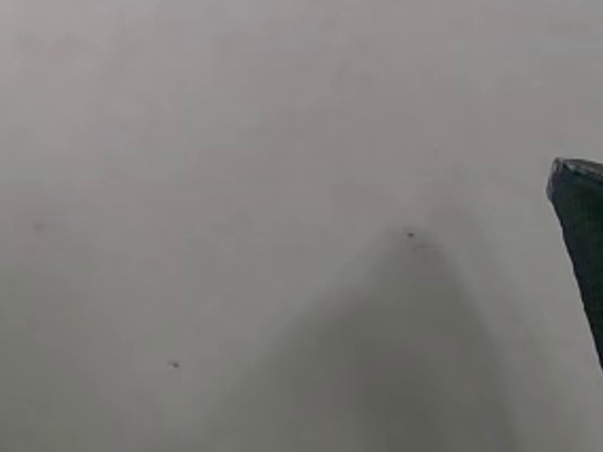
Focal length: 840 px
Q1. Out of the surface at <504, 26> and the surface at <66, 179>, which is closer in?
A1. The closer one is the surface at <66, 179>.

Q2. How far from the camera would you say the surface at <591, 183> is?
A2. I'd estimate 9.8 cm.

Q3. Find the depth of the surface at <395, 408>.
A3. 10.8 cm or so.

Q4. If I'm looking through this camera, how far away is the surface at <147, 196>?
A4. The camera is 12.2 cm from the surface at <147, 196>.

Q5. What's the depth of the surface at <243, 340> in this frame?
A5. About 11.2 cm.

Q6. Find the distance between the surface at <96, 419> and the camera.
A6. Estimated at 10.3 cm.

